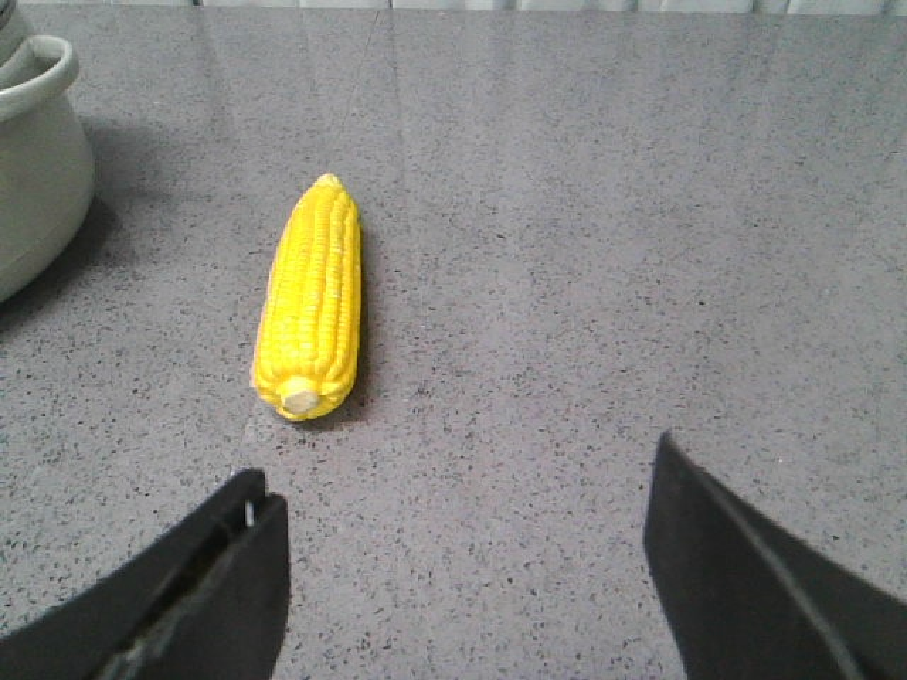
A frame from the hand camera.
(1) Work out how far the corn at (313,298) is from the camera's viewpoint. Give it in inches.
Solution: 13.1 inches.
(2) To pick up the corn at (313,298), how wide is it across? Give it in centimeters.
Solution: 4.7 centimeters.
